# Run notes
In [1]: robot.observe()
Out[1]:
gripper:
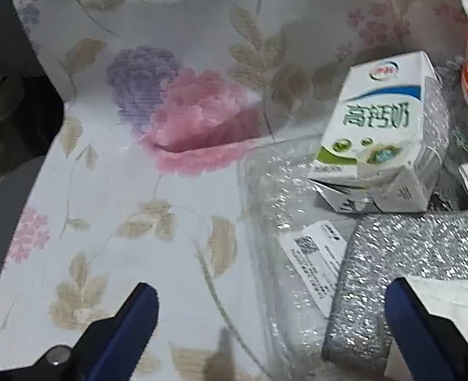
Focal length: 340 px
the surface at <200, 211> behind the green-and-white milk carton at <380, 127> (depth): 55 millimetres
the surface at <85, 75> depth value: 277 millimetres
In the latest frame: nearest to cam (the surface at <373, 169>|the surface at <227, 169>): The surface at <373, 169>
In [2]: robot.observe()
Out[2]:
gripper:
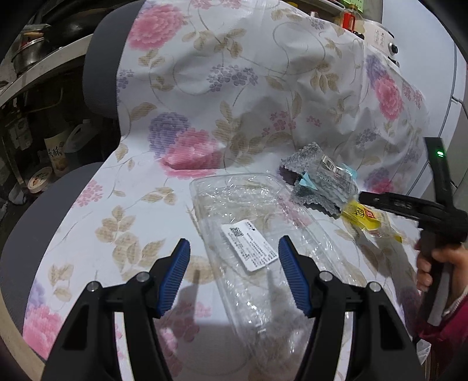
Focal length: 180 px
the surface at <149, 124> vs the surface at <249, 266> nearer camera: The surface at <249, 266>
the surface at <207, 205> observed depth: 232 millimetres
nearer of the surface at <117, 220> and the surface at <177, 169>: The surface at <117, 220>
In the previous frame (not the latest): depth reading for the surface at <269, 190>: 244 millimetres
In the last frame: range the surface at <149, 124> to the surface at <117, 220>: 179 millimetres
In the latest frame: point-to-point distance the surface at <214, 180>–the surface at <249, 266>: 154 millimetres
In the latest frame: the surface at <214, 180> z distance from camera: 280 millimetres
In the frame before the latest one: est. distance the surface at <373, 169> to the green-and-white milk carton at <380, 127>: 36 millimetres
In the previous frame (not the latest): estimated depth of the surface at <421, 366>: 71 millimetres
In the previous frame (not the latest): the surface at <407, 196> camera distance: 171 millimetres
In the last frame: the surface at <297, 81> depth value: 231 millimetres
